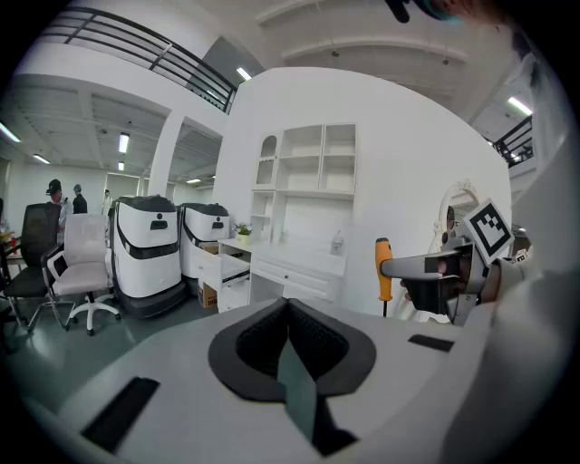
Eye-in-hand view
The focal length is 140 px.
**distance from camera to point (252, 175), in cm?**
Depth: 165.8 cm.

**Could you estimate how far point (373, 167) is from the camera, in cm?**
Point (373, 167) sits about 103.0 cm away.

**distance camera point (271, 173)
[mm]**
About 1249 mm from the camera.

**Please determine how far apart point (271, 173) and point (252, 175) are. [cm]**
Approximately 53.5 cm.

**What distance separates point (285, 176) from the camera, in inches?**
It's 52.7 in away.

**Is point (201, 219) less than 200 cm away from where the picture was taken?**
Yep

